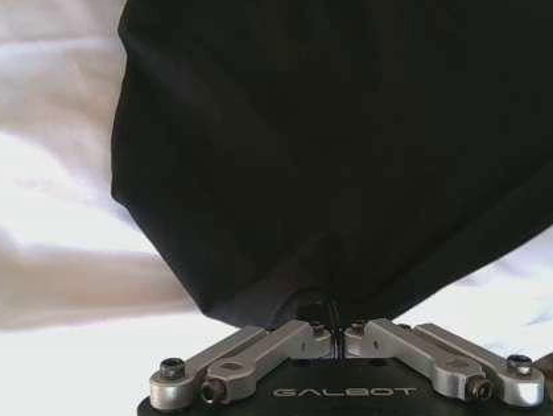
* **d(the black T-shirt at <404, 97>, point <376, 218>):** 0.094 meters
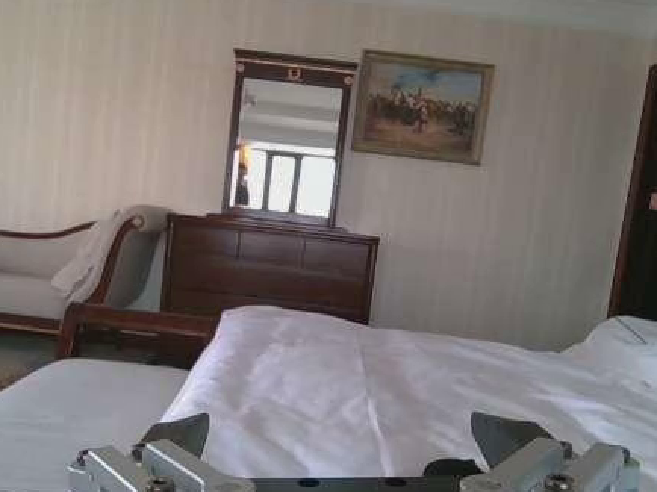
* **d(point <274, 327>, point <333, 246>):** 1.760 meters
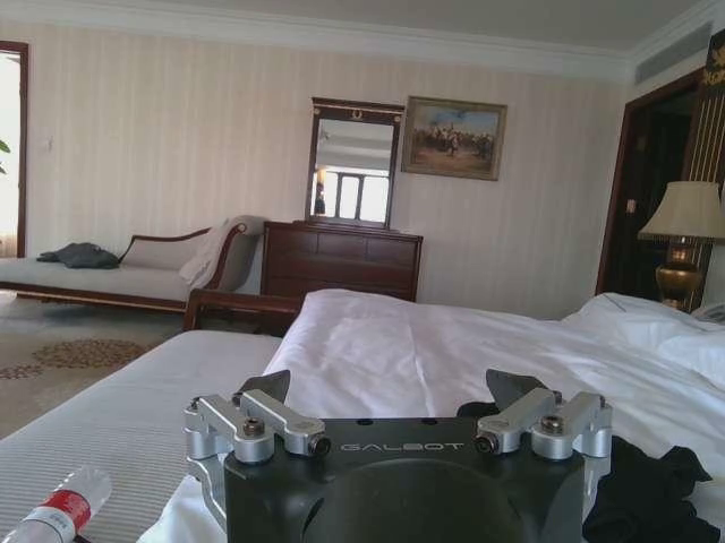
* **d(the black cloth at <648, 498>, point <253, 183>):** 3.568 meters
